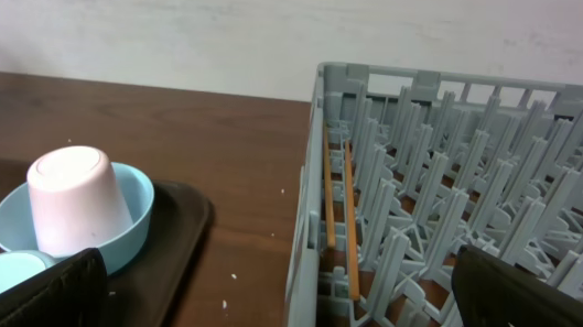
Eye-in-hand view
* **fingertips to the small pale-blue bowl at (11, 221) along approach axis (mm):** 154
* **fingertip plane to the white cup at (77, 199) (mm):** 139
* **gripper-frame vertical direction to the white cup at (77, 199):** down
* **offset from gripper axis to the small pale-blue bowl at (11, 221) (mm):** left 204, down 97
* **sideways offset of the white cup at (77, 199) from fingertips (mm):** left 137
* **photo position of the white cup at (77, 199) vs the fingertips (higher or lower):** higher
